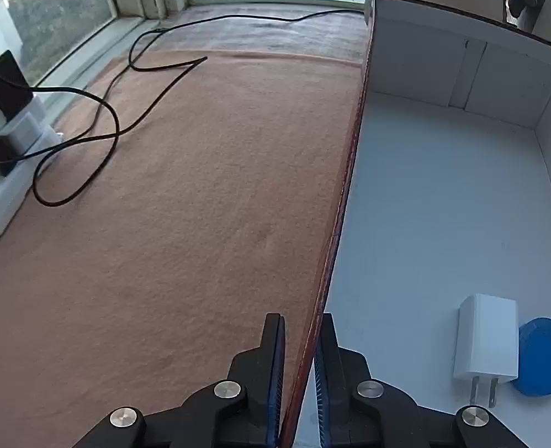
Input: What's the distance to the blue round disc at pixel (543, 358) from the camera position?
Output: 14.3 cm, roughly.
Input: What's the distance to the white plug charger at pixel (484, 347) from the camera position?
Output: 14.7 cm, roughly.
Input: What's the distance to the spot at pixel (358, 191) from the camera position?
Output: 23.5 cm, roughly.
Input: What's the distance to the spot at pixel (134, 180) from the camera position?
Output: 26.4 cm, roughly.
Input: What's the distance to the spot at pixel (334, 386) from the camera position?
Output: 7.9 cm, roughly.
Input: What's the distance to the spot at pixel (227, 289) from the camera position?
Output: 20.6 cm, roughly.
